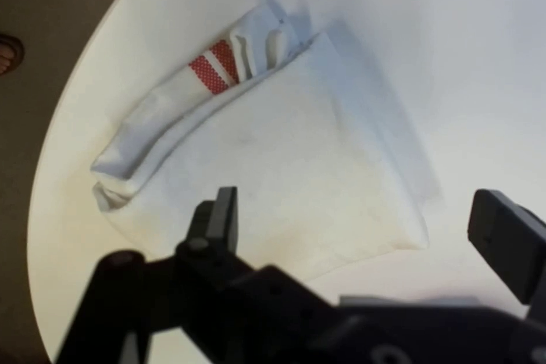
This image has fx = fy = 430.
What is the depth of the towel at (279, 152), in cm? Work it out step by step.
Actual span ≈ 20.9 cm
Endpoints: (98, 201), (387, 124)
Span in the image = √((387 − 98)² + (201 − 124)²) = 299 px
Distance from the camera = focal length × actual span ÷ span in the image = 430 × 20.9 ÷ 299 = 30.1 cm
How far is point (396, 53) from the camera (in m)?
0.252
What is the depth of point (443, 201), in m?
0.300
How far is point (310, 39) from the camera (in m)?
0.251
